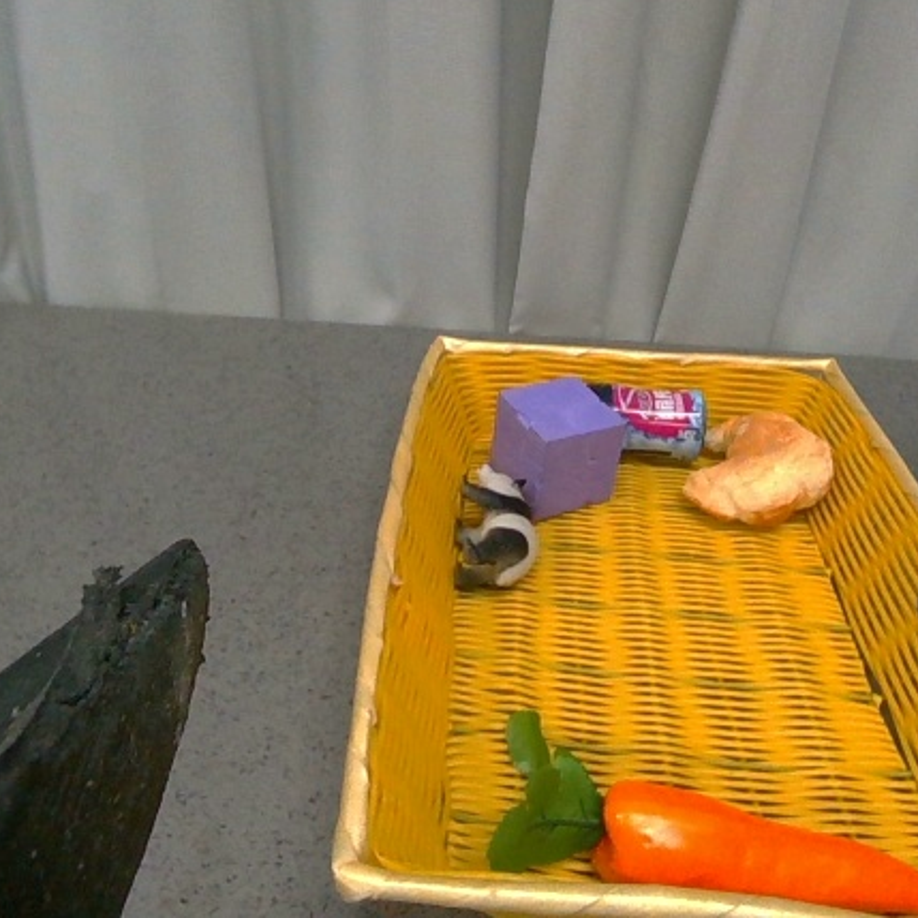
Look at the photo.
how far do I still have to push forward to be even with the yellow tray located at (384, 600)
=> Looking down the gripper's axis, the fingertips are behind the yellow tray located at (384, 600) by 20.6 centimetres.
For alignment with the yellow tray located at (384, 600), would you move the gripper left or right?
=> Horizontally, the yellow tray located at (384, 600) is offset from the gripper to the left.
